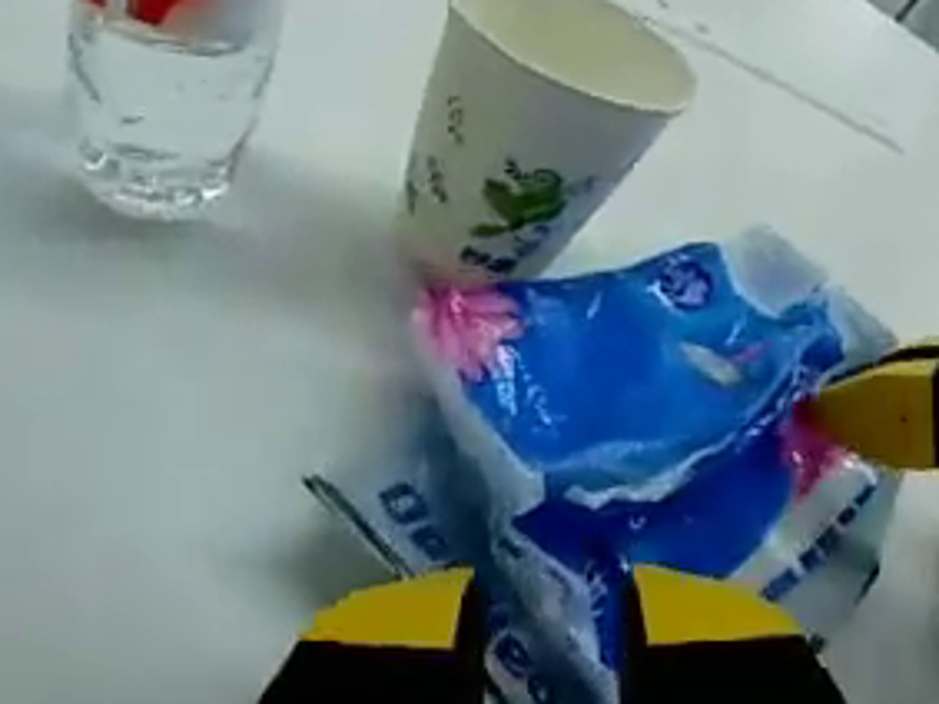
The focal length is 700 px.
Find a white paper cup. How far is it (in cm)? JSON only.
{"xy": [535, 137], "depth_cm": 16.7}
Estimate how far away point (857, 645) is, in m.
0.18
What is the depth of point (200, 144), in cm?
16.4
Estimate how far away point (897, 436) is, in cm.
17.0
